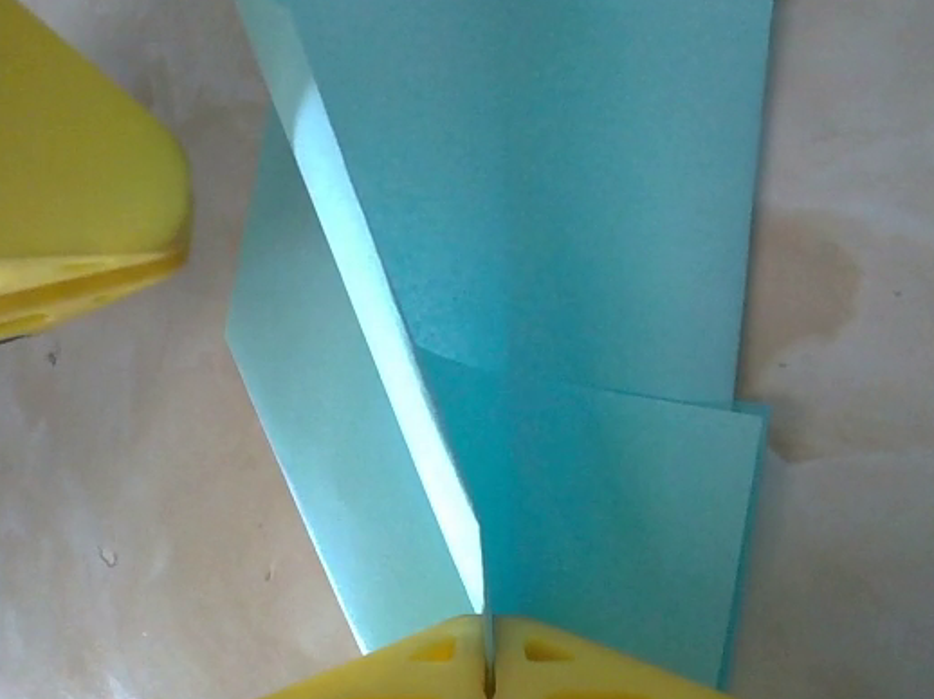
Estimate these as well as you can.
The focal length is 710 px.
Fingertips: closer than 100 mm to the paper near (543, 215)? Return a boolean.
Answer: true
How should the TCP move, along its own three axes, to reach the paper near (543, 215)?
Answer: right: 8 mm; up: 49 mm; forward: 37 mm
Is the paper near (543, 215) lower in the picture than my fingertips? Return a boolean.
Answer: false
